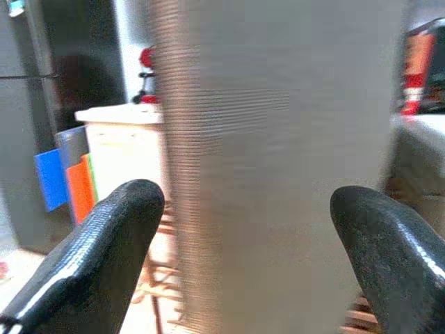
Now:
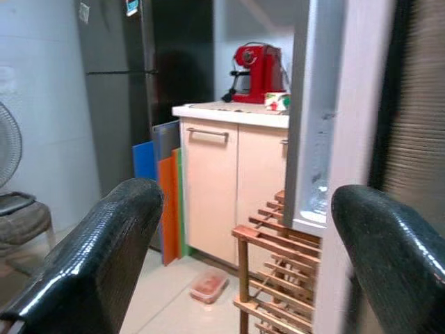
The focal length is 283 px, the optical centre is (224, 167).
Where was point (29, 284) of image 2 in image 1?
on the gripper
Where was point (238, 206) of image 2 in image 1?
hidden
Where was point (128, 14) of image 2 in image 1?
[11, 14]
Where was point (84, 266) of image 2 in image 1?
on the gripper
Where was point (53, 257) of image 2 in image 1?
on the gripper
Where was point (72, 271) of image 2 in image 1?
on the gripper
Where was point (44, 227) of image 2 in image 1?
out of view
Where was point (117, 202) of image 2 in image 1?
on the gripper
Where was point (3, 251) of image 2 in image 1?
out of view
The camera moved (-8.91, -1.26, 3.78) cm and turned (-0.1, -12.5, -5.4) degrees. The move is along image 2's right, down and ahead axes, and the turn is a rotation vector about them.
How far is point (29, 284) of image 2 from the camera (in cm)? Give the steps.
Same point in image 1: it moves with the camera, so can't triangulate
Depth ≈ 5.6 cm
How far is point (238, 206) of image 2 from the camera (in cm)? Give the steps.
Same point in image 1: hidden, so can't triangulate
Depth ≈ 112.9 cm
